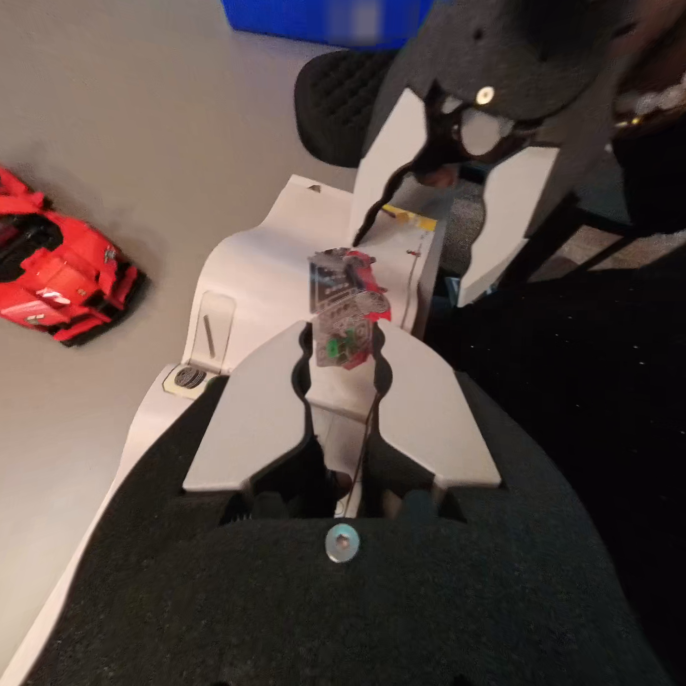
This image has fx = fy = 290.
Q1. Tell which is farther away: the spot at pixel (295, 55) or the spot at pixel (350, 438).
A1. spot at pixel (295, 55)

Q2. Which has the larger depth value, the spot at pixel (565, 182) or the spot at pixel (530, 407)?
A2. spot at pixel (530, 407)

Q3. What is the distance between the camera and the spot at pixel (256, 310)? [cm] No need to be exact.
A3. 18

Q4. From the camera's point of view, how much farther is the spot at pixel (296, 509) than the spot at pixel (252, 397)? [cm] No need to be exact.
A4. 7

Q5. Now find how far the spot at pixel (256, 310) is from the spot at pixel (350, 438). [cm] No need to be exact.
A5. 10

